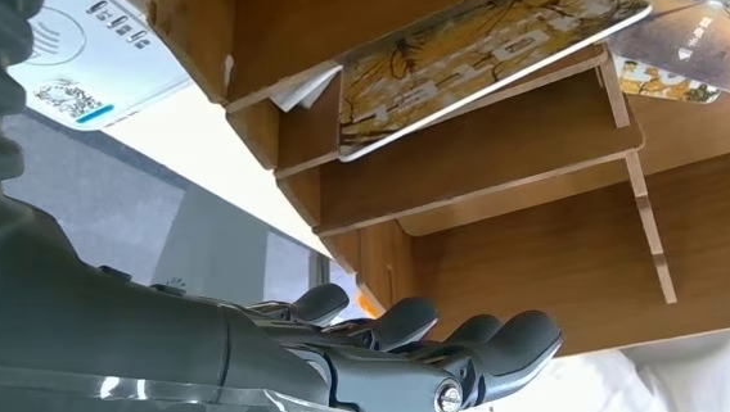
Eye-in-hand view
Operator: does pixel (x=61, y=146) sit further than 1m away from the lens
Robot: Yes.
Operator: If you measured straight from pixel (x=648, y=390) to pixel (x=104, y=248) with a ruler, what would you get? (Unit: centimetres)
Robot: 223.5cm.
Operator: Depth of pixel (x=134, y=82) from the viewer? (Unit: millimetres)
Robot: 226mm.
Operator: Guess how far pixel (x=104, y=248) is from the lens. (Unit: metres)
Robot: 2.334m.
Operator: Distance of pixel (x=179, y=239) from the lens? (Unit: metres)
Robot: 1.387m.
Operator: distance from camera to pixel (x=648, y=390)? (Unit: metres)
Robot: 0.572m.
